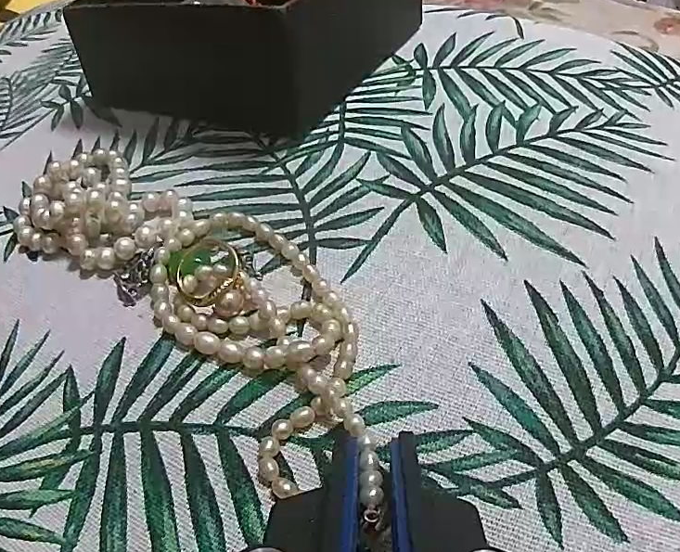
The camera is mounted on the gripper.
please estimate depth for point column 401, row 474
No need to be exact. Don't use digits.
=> One hundred two millimetres.
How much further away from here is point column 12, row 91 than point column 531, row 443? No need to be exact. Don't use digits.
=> One hundred seventy-seven millimetres.
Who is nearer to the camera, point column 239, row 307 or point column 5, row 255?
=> Point column 239, row 307.
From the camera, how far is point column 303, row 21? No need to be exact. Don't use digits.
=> One hundred ninety-one millimetres.
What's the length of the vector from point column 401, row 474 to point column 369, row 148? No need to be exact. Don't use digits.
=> One hundred forty-two millimetres.
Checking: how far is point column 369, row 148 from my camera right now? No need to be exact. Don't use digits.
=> Two hundred fifteen millimetres.
